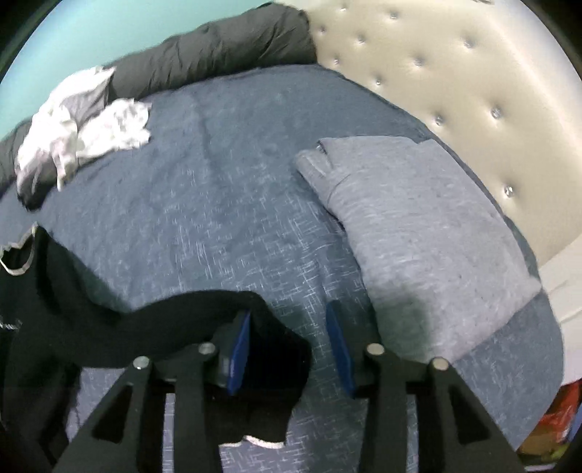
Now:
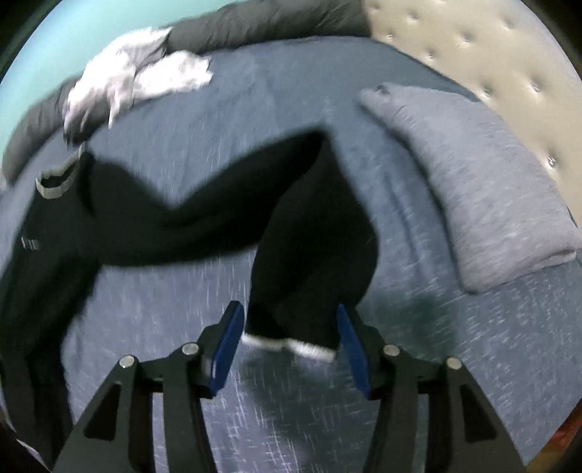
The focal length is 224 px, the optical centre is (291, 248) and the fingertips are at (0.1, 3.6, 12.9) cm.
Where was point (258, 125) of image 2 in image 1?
[194, 210]
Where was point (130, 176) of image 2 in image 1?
[82, 269]
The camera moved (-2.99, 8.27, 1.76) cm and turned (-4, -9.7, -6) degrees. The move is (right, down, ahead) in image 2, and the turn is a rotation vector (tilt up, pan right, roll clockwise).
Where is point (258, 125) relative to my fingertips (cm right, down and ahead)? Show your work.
Match in image 1: (194, 210)
Lens distortion: too large to triangulate
Depth ≈ 26.0 cm
Right of the camera ≈ -4.3 cm
Down from the camera ≈ -16.0 cm
From the fingertips = (right, down, depth) - fingertips = (-4.3, -16.0, 26.0) - (0.1, 3.6, 12.9) = (-4.4, -19.6, 13.1) cm
Between the fingers? no
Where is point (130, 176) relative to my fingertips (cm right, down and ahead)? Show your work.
Match in image 1: (82, 269)
Lens distortion: too large to triangulate
Depth ≈ 21.3 cm
Right of the camera ≈ -19.8 cm
Down from the camera ≈ -8.8 cm
From the fingertips = (right, down, depth) - fingertips = (-19.8, -8.8, 21.3) - (0.1, 3.6, 12.9) = (-19.9, -12.4, 8.4) cm
Between the fingers? no
